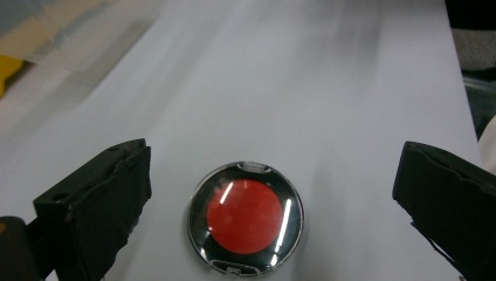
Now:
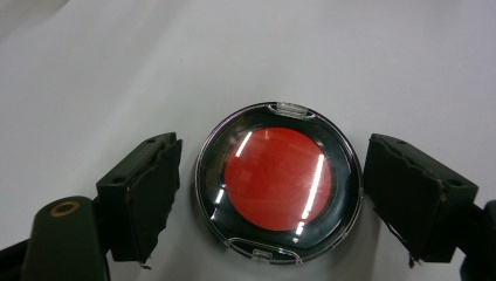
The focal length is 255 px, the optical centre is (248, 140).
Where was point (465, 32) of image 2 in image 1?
[378, 103]
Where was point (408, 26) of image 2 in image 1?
[340, 100]
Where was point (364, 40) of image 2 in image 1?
[308, 112]
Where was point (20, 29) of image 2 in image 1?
[58, 116]
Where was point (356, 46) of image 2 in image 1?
[302, 117]
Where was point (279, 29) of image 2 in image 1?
[247, 107]
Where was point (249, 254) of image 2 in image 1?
[224, 271]
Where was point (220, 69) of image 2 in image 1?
[204, 139]
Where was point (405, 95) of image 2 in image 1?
[337, 151]
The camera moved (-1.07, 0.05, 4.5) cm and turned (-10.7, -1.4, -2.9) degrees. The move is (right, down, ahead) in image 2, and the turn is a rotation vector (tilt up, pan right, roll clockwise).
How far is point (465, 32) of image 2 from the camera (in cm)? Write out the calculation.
Match in image 1: (378, 103)
Lens distortion: small
Without the rotation = (378, 103) rotated by (10.7, 1.4, 2.9) degrees = (395, 59)
Shift in x = 395 - 465 = -70 px
Pixels from centre = 395 - 248 = 147 px
Depth = (focal length * move right - pixels from centre * move ahead) / shift = (255 * (-1.07) - 147 * 4.5) / (-70) = (-272.85 - 661.5) / (-70) = -934.35 / (-70) = 13.3 cm
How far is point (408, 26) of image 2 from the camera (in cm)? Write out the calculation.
Match in image 1: (340, 100)
Lens distortion: small
Without the rotation = (340, 100) rotated by (10.7, 1.4, 2.9) degrees = (355, 54)
Shift in x = 355 - 408 = -53 px
Pixels from centre = 355 - 248 = 107 px
Depth = (focal length * move right - pixels from centre * move ahead) / shift = (255 * (-1.07) - 107 * 4.5) / (-53) = (-272.85 - 481.5) / (-53) = -754.35 / (-53) = 14.2 cm
